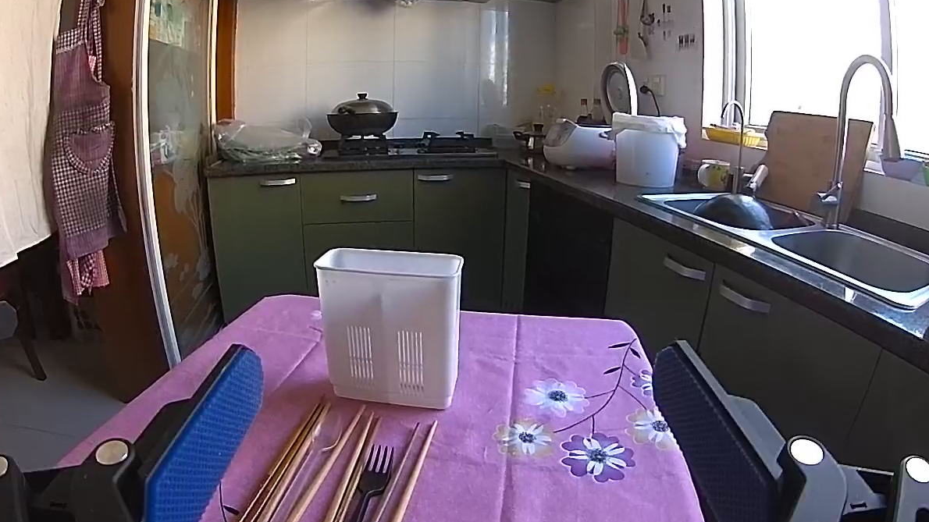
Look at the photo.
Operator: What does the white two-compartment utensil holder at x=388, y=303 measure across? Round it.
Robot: 14 centimetres
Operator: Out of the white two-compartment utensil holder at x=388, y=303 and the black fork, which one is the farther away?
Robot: The white two-compartment utensil holder
